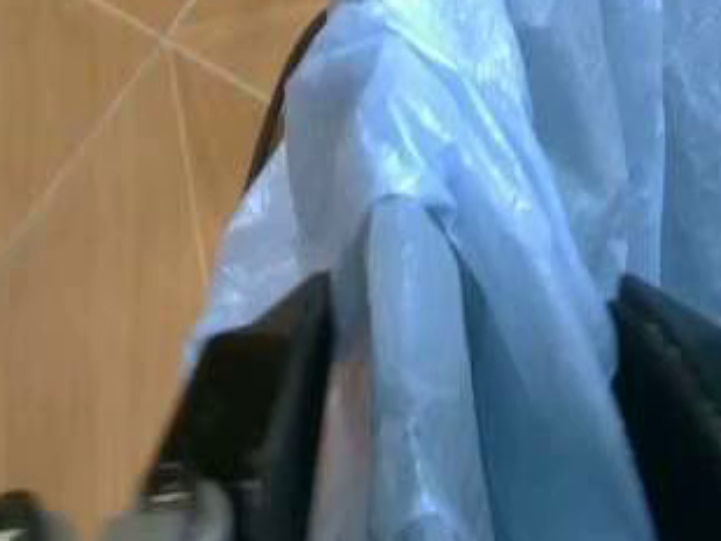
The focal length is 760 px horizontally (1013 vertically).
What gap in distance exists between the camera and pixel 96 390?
0.341 metres

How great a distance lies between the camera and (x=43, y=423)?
0.334 meters

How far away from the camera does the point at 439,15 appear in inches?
5.30

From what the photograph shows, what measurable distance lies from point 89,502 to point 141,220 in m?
0.109

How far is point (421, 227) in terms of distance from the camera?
0.388 ft

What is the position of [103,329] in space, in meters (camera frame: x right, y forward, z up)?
(-0.116, 0.354, -0.021)

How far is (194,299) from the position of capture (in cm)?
36.0

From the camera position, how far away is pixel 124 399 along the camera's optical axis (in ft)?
1.109

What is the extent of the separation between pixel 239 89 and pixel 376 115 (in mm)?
302

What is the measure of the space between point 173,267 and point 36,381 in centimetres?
7.1

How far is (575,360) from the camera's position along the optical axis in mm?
122

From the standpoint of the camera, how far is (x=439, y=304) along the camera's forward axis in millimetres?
114

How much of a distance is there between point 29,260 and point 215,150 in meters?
0.097

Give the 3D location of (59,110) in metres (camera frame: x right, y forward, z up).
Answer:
(-0.156, 0.409, 0.062)

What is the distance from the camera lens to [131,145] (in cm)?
39.9

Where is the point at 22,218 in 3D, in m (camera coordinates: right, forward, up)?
(-0.163, 0.380, 0.018)
